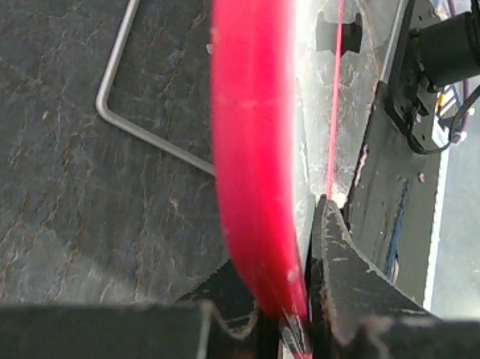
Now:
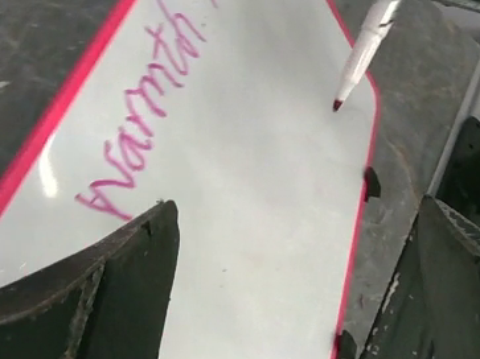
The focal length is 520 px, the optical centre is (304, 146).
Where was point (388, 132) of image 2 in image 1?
out of view
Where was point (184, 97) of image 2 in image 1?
out of view
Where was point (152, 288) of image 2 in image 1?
on the gripper
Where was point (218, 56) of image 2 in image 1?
out of view
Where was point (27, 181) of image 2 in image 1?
out of view
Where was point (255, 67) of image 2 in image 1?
out of view
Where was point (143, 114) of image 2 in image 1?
out of view
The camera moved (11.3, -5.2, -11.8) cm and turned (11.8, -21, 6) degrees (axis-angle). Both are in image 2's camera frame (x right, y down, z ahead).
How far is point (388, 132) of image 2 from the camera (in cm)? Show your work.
Match in image 1: out of view, so can't triangulate
Estimated depth: about 56.8 cm
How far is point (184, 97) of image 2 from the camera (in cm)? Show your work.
Match in image 1: out of view, so can't triangulate
Estimated depth: about 27.6 cm
